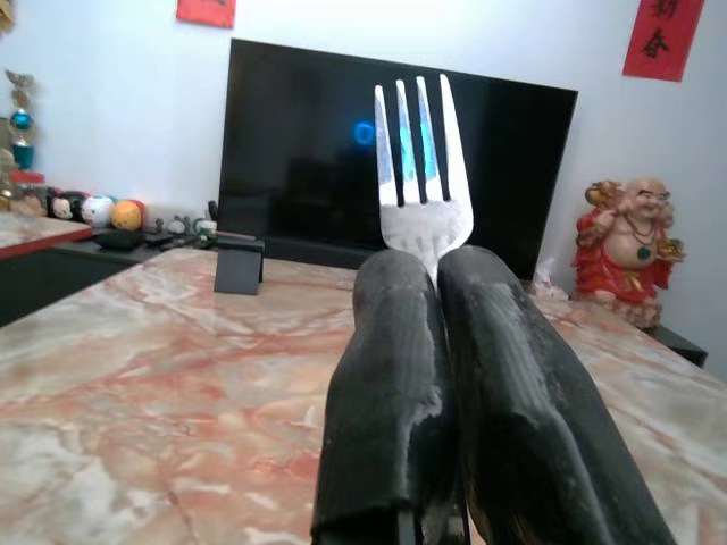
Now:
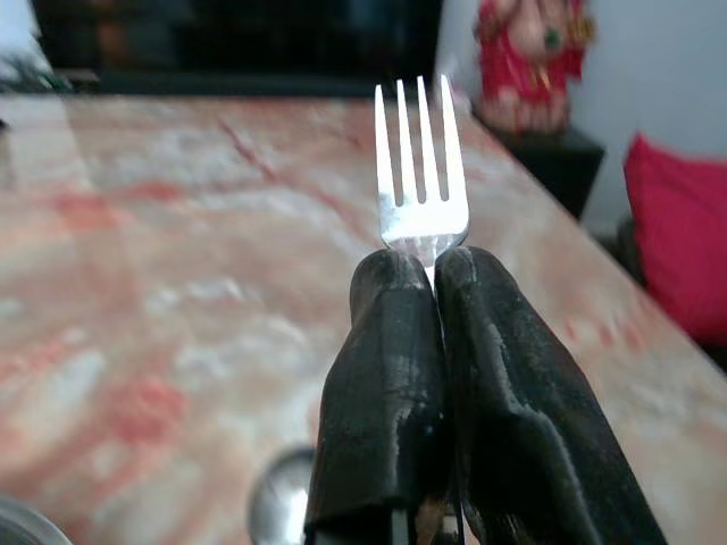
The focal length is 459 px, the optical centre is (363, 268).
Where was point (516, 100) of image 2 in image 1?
[612, 298]
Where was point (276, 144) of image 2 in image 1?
hidden
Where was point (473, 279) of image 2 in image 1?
on the gripper
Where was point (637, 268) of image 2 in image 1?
out of view
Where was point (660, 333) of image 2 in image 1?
out of view
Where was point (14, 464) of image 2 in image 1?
out of view
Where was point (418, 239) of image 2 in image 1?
moved
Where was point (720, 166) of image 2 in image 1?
out of view
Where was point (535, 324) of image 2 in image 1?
on the gripper
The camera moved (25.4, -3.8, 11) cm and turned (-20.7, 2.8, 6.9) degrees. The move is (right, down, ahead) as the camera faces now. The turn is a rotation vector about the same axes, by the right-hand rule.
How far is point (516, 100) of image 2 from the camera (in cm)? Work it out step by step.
Same point in image 1: (612, 298)
Lens distortion: small
Corrected for the turn = (612, 298) rotated by (20.7, -2.8, -6.9) degrees = (588, 99)
Parallax in x = 588 - 516 = 72 px
Pixels from centre = 588 - 363 = 225 px
Depth = (focal length * move right - pixels from centre * move ahead) / parallax = (459 * 25.4 - 225 * 11) / 72 = (11658.6 - 2475) / 72 = 9183.6 / 72 = 127.6 cm
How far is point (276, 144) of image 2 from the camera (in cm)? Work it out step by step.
Same point in image 1: hidden, so can't triangulate
Depth ≈ 58.9 cm
